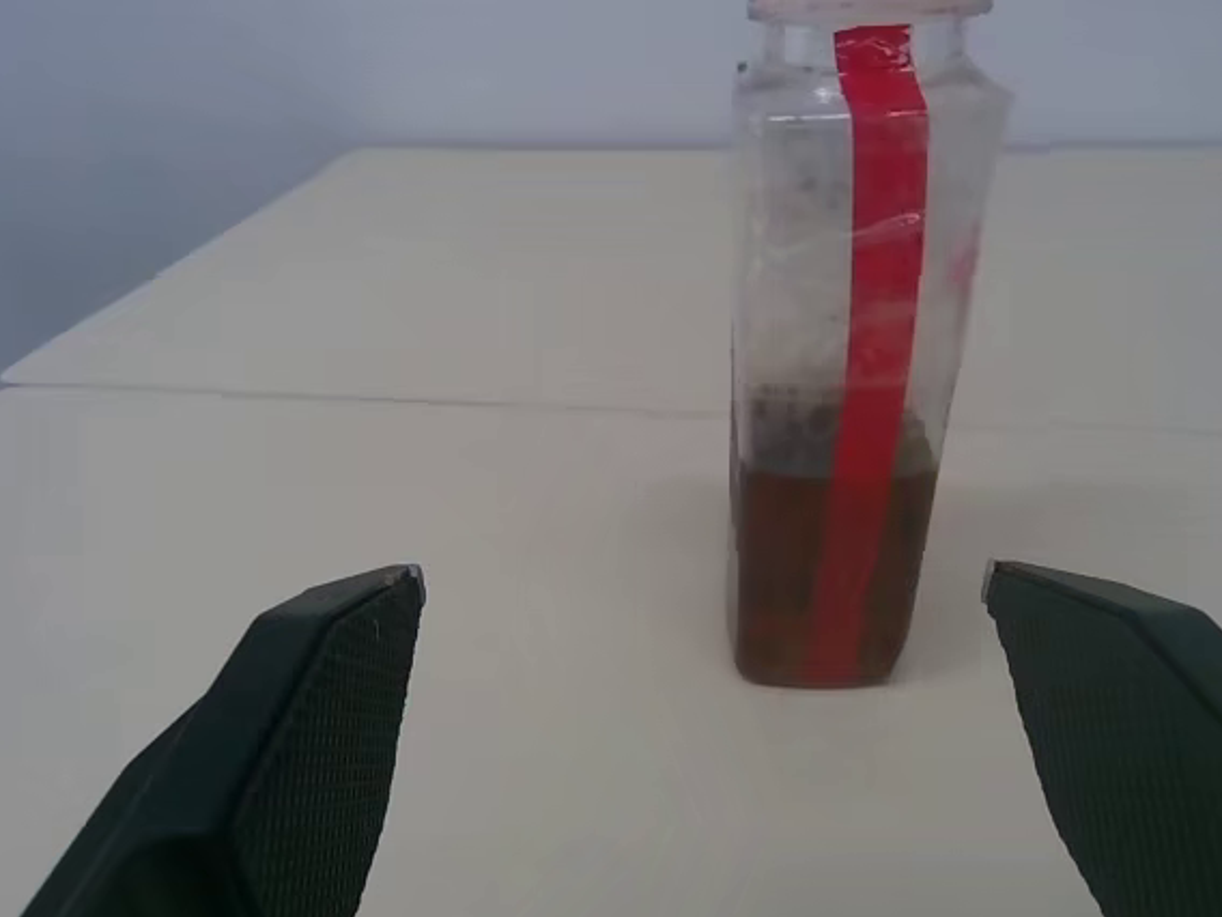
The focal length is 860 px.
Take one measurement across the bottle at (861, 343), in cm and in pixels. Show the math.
Physical span ~ 4.3 cm
Edge pixels: (735, 342), (961, 345)
Span in pixels = sqrt((961 - 735)**2 + (345 - 342)**2) = 226 px
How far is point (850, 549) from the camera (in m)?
0.18
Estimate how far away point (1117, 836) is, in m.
0.08
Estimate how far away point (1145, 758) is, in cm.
7.2
